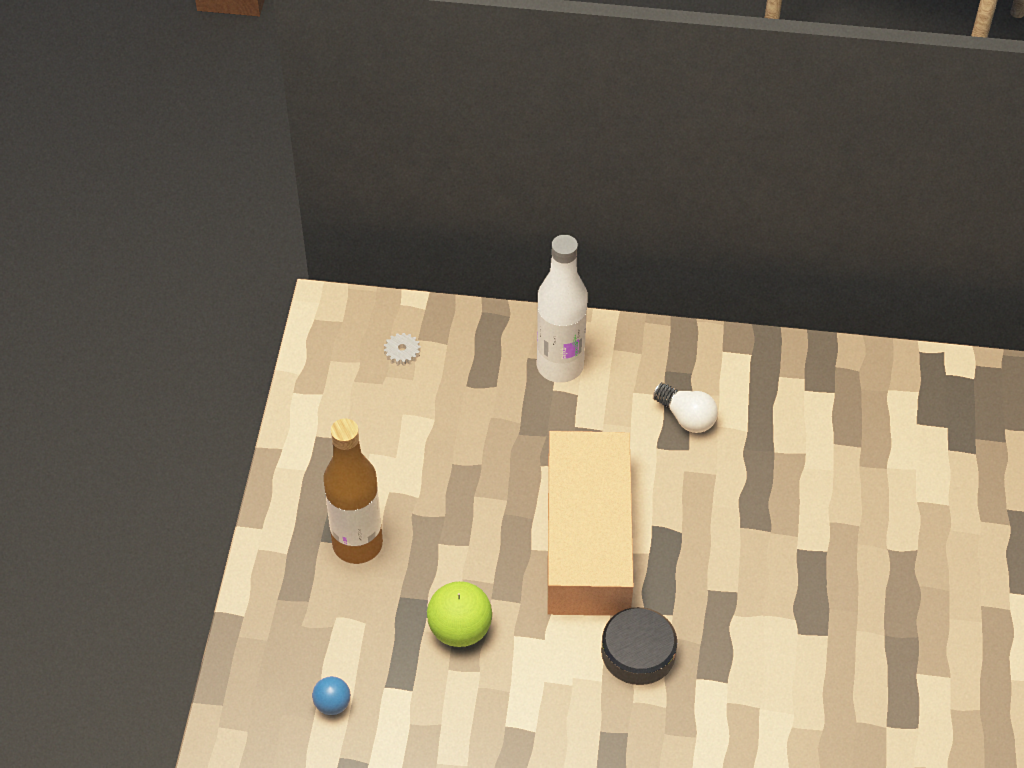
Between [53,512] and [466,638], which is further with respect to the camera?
[53,512]

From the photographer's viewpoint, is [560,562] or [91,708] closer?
[560,562]

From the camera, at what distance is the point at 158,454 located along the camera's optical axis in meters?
3.204

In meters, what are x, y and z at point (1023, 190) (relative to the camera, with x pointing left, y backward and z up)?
(-0.623, -2.375, 0.236)

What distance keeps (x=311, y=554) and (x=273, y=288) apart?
1.188 meters

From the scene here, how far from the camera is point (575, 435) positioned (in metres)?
2.321

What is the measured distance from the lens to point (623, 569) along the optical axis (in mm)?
2210

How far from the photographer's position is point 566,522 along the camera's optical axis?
2.248m

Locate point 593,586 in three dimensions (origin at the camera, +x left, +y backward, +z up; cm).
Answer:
(-9.2, -219.8, -22.8)

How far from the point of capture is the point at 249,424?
3.240 m

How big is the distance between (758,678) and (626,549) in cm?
20.8

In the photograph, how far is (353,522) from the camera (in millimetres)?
2219

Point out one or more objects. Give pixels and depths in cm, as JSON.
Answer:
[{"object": "can", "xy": [639, 646], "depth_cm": 218.8}, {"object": "bulb", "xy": [688, 407], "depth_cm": 237.1}]

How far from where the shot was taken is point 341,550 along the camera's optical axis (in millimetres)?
2277

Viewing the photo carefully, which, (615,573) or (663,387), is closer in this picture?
(615,573)

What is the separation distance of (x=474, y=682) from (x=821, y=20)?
2039 mm

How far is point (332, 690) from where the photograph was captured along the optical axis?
2.146m

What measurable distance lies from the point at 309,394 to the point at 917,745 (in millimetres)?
850
